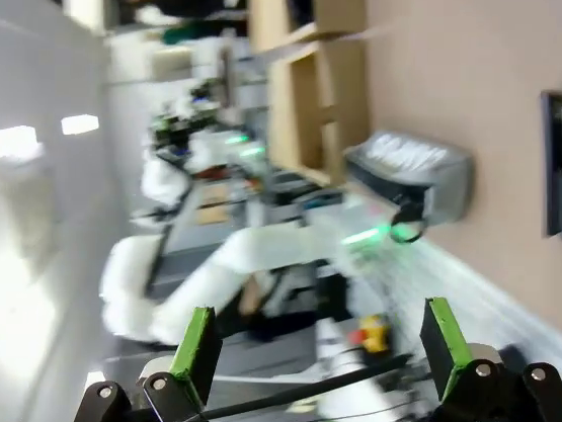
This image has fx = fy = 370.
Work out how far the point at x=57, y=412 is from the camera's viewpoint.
84.1 inches
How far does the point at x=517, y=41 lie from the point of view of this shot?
10.7 inches
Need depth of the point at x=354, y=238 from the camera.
36.2 inches
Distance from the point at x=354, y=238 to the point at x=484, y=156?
22.8 inches
